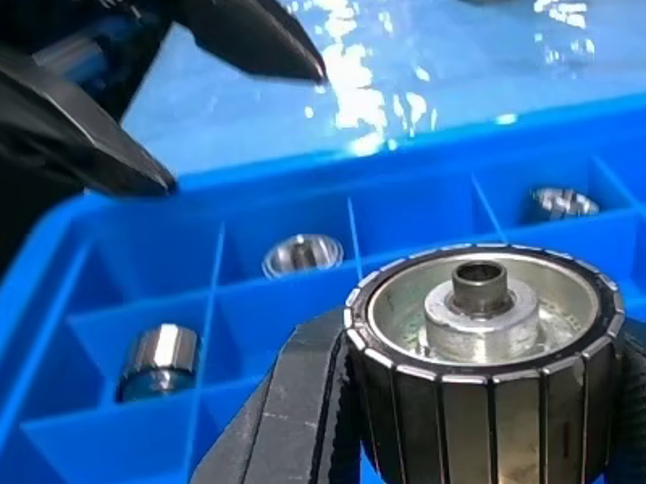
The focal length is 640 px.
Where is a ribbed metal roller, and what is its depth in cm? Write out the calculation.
Position in the image: (483, 355)
Opposite edges: (354, 381), (614, 381)
Apparent size = 614 − 354 = 260 px
Actual size ≈ 3.3 cm
Depth = focal length × actual size ÷ apparent size = 640 × 3.3 ÷ 260 = 8.1 cm
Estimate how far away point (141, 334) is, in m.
0.218
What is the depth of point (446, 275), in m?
0.100
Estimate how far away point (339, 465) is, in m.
0.069
